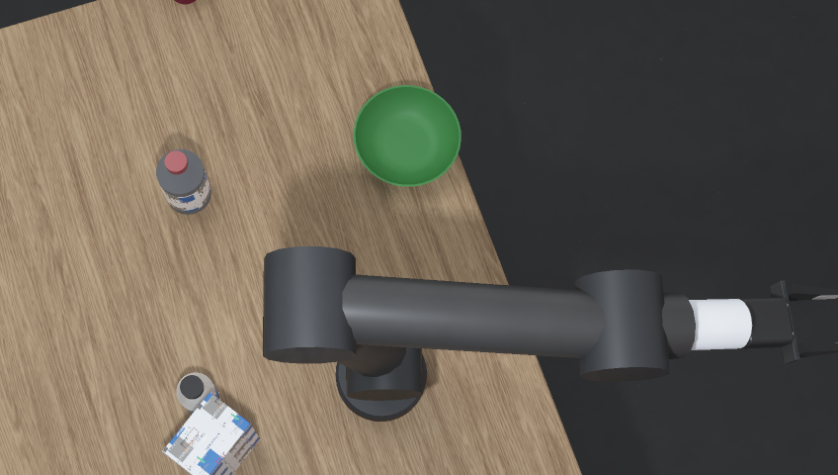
Question: Say the depth of the bowl seen at [407, 136].
(A) 0.66 m (B) 1.86 m (C) 1.11 m (D) 0.39 m
Answer: (B)

Question: Is it the case that point [464, 95] lies farther from the camera than point [192, 173]?
(A) No (B) Yes
Answer: (B)

Question: Depth reading at point [180, 173]?
(A) 1.69 m (B) 3.60 m (C) 0.79 m (D) 7.67 m
Answer: (A)

Question: So how far away from us is the box seen at [212, 439] in this picture?
(A) 0.64 m (B) 1.00 m (C) 1.55 m
Answer: (C)

Question: Let me check the distance from the bottle seen at [195, 390] to the box seen at [212, 439].
(A) 0.13 m (B) 0.09 m
Answer: (B)

